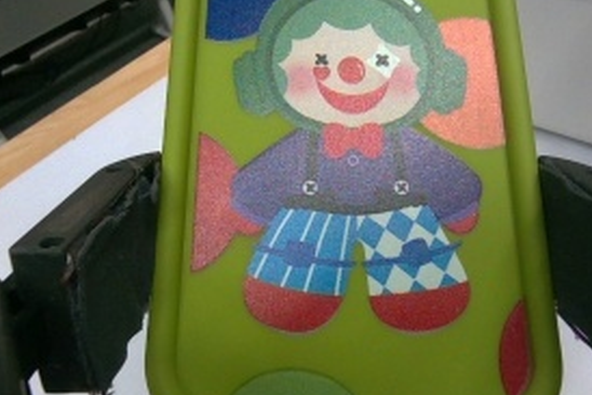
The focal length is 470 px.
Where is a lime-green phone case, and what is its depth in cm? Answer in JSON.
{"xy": [355, 303], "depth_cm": 8.1}
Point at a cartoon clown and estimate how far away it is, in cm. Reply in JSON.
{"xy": [355, 188], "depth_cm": 8.6}
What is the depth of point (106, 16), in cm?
213.6
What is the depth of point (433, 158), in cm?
8.7
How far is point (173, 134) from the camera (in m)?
0.09
